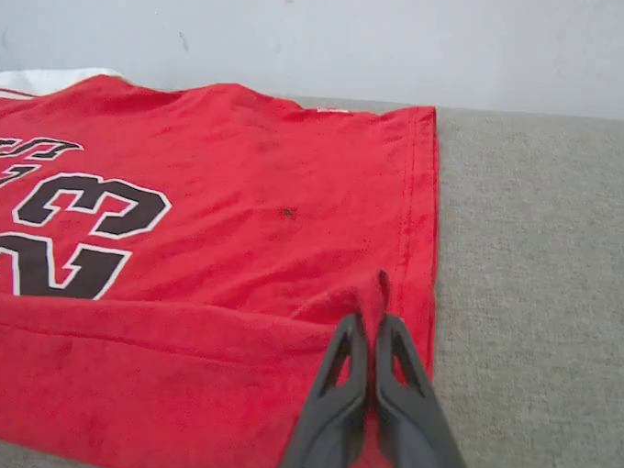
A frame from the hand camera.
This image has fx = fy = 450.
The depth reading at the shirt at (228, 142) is 30.3 cm.
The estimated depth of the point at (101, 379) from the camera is 17.1 cm.
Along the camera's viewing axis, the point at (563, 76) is 45.3 cm out.
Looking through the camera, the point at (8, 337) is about 18.4 cm away.
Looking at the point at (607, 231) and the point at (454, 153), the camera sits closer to the point at (607, 231).
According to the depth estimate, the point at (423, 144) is 29.9 cm from the camera.
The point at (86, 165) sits 29.0 cm from the camera.
